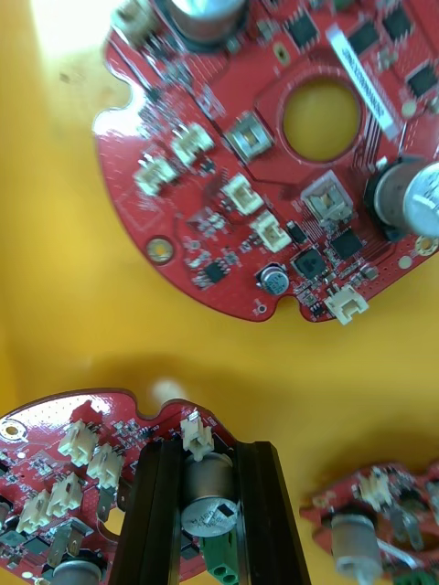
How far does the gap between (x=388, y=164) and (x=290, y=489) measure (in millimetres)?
123

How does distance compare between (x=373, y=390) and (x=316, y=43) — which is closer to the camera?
(x=316, y=43)

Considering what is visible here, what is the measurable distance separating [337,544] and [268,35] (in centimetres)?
16.2

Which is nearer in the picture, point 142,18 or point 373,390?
point 142,18

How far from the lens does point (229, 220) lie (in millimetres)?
90

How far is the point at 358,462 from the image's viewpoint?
132 millimetres

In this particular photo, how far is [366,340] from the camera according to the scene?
11.2 centimetres

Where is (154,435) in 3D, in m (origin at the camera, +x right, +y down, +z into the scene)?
(-0.017, 0.044, 0.104)

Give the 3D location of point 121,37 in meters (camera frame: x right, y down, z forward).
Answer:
(-0.019, -0.053, 0.076)

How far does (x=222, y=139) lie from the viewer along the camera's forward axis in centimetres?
8.4

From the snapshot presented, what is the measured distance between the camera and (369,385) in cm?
11.8

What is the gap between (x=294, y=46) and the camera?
0.259 ft

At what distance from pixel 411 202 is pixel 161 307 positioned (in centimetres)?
7.5

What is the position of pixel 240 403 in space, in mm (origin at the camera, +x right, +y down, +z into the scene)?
(10, 42, 127)

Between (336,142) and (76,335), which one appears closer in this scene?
(336,142)

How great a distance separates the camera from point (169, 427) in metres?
0.103

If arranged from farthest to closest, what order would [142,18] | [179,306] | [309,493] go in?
[309,493] > [179,306] > [142,18]

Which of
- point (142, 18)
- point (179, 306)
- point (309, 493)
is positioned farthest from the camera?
point (309, 493)

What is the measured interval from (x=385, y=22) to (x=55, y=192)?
93 mm

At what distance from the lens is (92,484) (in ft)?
0.349

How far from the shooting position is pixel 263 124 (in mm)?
84

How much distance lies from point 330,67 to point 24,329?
12.1cm
